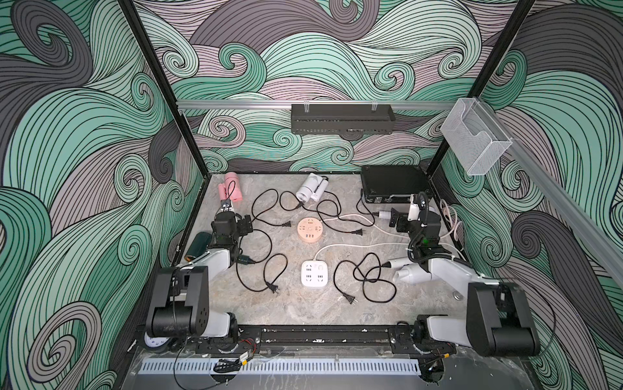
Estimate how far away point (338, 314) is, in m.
0.802
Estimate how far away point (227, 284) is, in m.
0.872
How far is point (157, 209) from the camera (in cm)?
89.1
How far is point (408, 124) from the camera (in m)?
1.059
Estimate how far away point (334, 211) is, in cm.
108.9
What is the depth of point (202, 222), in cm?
104.3
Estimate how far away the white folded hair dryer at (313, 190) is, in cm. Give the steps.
Edge pixels: (301, 184), (325, 196)
Actual size ≈ 12.2 cm
Size in pixels = √((325 - 301)² + (196 - 184)²) = 27 px
Focal length ≈ 240 px
Distance = focal length · actual size / size in pixels = 240 · 12.2 / 27 = 108.4 cm
